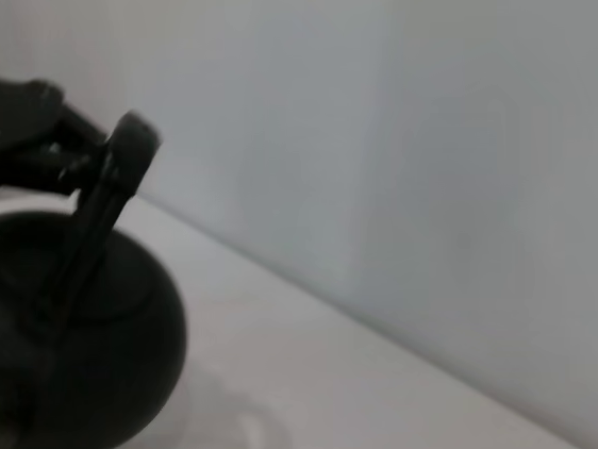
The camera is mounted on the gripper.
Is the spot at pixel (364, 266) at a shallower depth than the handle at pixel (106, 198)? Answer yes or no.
No.

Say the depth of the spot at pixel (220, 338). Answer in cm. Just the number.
47.3

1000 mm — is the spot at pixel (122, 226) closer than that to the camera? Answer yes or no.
Yes.

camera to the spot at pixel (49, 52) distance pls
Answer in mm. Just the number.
850

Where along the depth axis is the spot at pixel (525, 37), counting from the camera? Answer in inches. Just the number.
13.9

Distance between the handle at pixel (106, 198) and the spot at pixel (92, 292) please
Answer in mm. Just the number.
41

